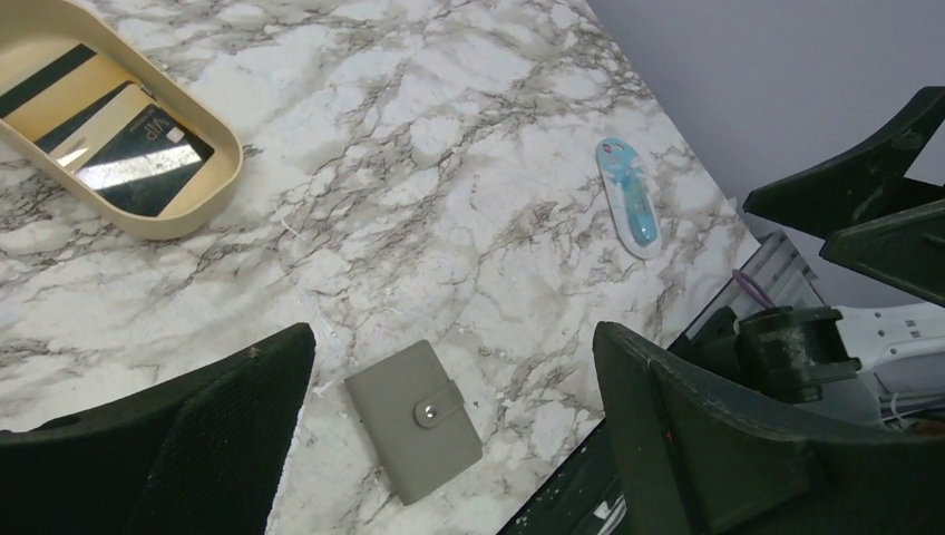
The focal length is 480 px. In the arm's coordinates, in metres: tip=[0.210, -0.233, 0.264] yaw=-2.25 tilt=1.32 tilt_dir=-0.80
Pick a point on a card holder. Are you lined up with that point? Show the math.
Card holder: pixel (405, 395)
Going straight down, the gripper lands at: (318, 425)
Offset right in the image ≈ 0.061 m
Offset up in the image ≈ 0.023 m
Image right, in the arm's axes = (cos(yaw), sin(yaw)) = (cos(-2.25), sin(-2.25)) = (-0.628, -0.778)
Image up, in the arm's axes = (-sin(yaw), cos(yaw)) = (0.778, -0.628)
Move = offset right × image right + offset up × image up = 0.061 × (-0.628, -0.778) + 0.023 × (0.778, -0.628) = (-0.020, -0.062) m
Goal = tip + move = (0.210, -0.233) + (-0.020, -0.062) = (0.190, -0.295) m
Length of the move = √((-0.020)² + (-0.062)²) = 0.065 m
Lined up (within 0.02 m)? 0.065 ≥ 0.02, so no
